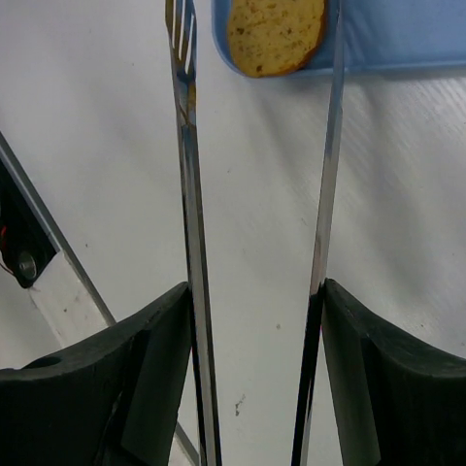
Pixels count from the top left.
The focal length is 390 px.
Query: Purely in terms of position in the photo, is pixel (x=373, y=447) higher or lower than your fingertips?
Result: Lower
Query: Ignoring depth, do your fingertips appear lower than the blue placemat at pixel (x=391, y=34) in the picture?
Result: Yes
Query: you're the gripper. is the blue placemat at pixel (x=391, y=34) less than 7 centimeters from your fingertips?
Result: No
